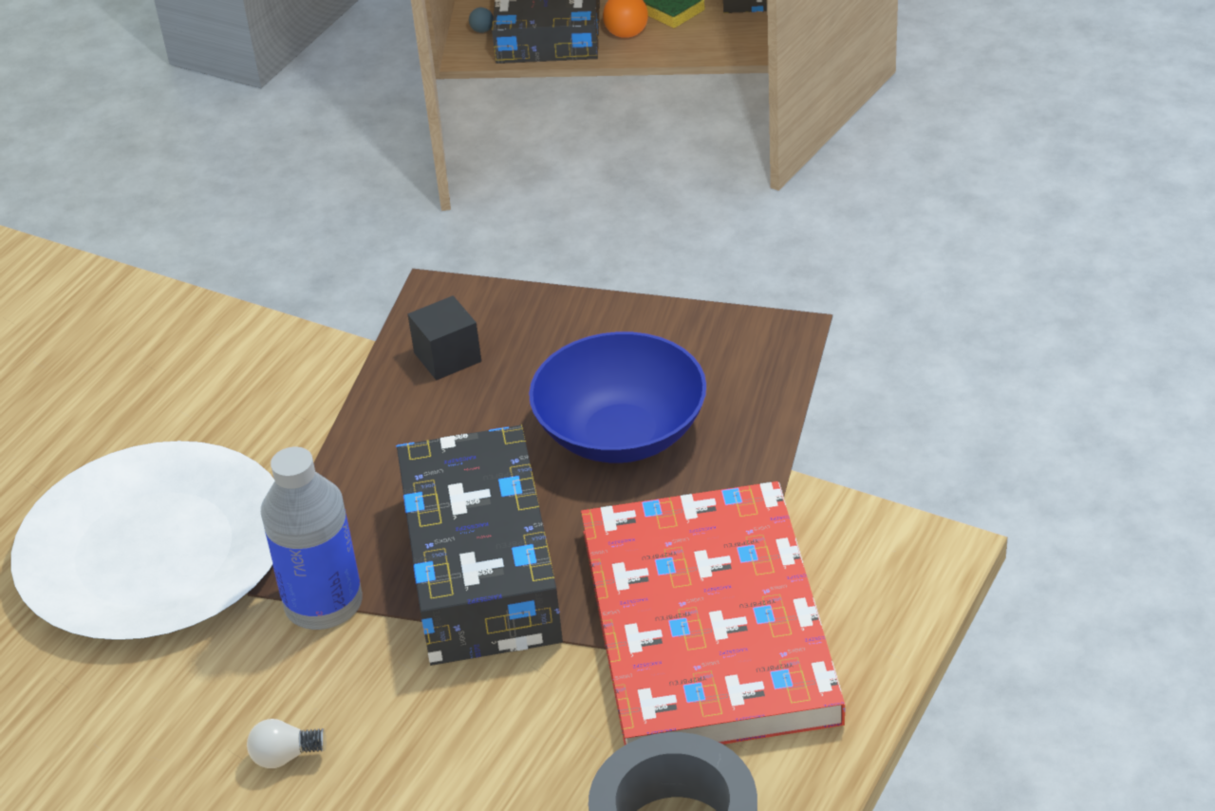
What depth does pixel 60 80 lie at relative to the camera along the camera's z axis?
132.24 inches

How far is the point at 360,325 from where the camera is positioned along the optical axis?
285.4 cm

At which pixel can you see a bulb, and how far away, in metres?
(282, 743), 1.484 metres

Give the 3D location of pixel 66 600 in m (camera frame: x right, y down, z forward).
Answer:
(-0.414, 0.149, 1.620)

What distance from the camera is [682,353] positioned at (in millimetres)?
1737

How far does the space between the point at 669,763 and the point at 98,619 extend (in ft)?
1.53

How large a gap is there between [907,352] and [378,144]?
0.91 m

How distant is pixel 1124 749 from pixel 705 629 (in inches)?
34.39

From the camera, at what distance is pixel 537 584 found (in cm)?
153.3

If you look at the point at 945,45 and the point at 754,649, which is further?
the point at 945,45

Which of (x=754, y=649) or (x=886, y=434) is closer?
(x=754, y=649)

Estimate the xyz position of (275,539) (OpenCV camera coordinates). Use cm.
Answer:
(-24.2, 9.8, 154.0)

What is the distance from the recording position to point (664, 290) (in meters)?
2.87

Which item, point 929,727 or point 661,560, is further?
point 929,727

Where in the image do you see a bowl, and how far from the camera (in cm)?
(618,395), 176.4 cm

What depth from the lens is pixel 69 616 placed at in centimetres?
160.3

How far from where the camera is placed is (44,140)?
323.5 centimetres

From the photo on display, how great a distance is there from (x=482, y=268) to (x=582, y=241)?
0.480 ft

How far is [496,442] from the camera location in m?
1.65
